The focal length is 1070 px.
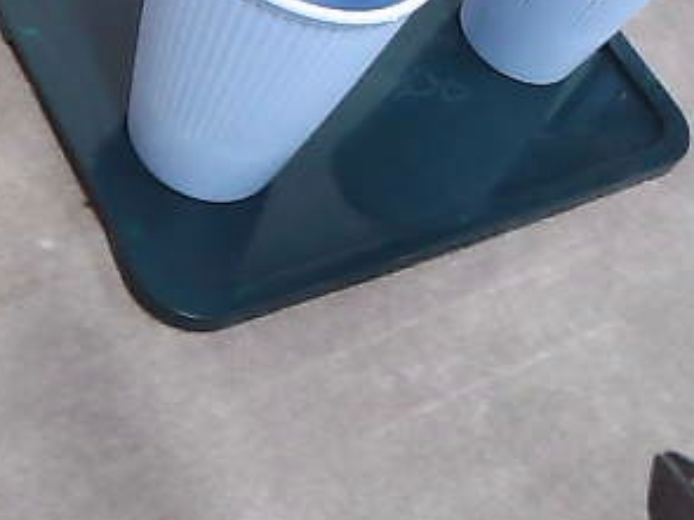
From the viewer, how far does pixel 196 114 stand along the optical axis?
32.4cm

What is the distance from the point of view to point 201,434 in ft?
1.074

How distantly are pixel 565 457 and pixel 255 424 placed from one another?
0.112m

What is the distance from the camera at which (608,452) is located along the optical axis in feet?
1.255

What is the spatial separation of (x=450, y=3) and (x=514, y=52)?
0.043 m

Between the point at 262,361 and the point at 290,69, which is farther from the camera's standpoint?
the point at 262,361

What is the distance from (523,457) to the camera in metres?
0.368

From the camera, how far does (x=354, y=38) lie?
0.292 meters

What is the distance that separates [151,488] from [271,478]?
0.124ft

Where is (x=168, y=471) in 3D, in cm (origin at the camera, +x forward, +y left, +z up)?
(31.8, 5.3, -6.3)

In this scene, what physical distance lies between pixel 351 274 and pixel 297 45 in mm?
104

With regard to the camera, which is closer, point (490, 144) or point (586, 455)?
point (586, 455)

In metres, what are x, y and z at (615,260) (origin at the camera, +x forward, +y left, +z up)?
(0.432, -0.106, 0.000)

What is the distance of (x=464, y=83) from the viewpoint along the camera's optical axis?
0.448m

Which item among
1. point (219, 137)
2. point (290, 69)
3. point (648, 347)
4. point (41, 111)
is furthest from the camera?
point (648, 347)

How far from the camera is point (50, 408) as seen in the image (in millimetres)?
314

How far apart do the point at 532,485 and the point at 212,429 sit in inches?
4.38

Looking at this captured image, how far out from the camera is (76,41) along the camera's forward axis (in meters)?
0.381

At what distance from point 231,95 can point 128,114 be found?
0.066 metres

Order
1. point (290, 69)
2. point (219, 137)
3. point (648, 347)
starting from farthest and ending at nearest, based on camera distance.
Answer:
point (648, 347)
point (219, 137)
point (290, 69)

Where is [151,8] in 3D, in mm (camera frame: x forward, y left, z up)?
(316, 58, 76)

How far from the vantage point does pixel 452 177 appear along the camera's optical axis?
0.416 meters

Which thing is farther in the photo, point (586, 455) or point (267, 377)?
point (586, 455)
